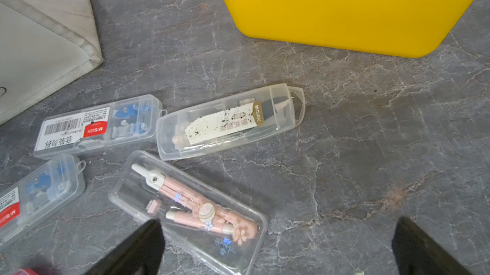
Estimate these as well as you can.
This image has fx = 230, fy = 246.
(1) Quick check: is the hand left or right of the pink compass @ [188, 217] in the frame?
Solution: Right
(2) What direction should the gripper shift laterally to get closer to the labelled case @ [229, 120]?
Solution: Left
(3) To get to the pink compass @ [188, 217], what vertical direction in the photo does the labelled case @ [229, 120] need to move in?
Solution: Down
